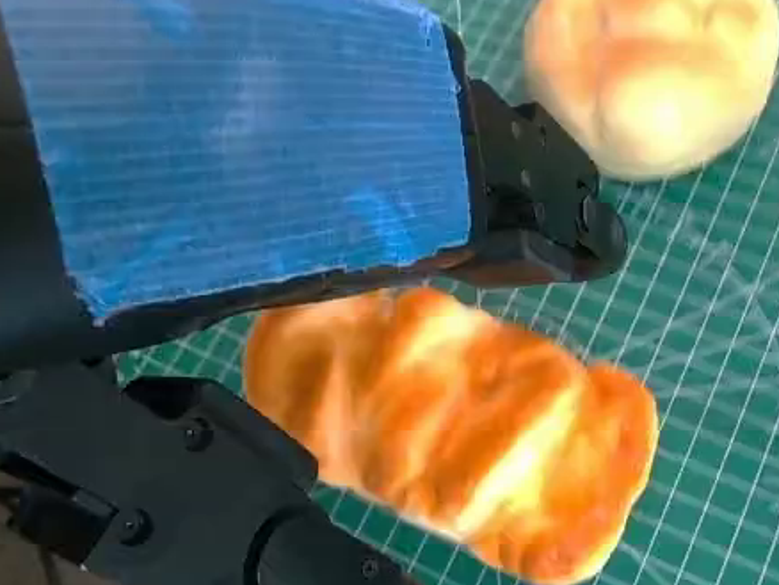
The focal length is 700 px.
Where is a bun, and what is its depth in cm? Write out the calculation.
Location: (653, 52)
Edge pixels: (525, 64), (778, 64)
Apparent size = 778 - 525 = 253 px
Actual size ≈ 7.6 cm
Depth = focal length · actual size / apparent size = 700 · 7.6 / 253 = 21.0 cm
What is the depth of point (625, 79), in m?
0.199
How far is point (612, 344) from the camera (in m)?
0.213
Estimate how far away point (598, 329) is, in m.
0.215
